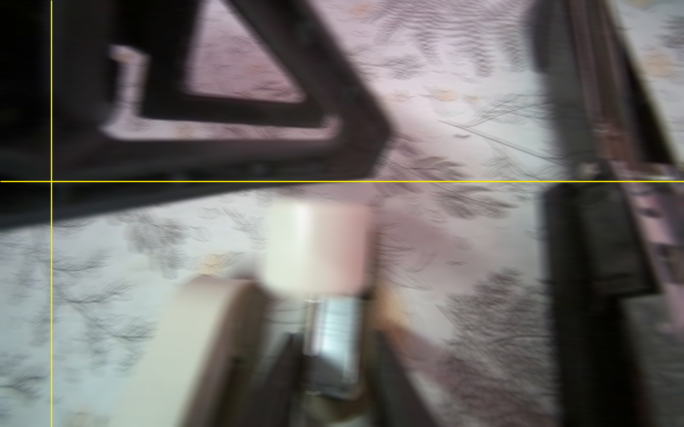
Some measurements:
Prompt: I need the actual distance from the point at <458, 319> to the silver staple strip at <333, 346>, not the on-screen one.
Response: I get 5.3 centimeters.

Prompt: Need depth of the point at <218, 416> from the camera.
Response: Looks like 8.7 centimeters.

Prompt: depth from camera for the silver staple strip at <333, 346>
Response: 8.2 centimeters.

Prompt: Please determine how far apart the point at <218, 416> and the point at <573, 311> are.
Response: That's roughly 12.9 centimeters.

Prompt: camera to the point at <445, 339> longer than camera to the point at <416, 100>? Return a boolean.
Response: False

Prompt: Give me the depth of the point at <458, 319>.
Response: Its depth is about 10.1 centimeters.

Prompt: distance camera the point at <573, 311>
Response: 9.1 centimeters.

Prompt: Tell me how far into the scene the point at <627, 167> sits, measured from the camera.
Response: I'd say 8.9 centimeters.

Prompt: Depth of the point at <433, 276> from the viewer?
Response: About 10.9 centimeters from the camera.

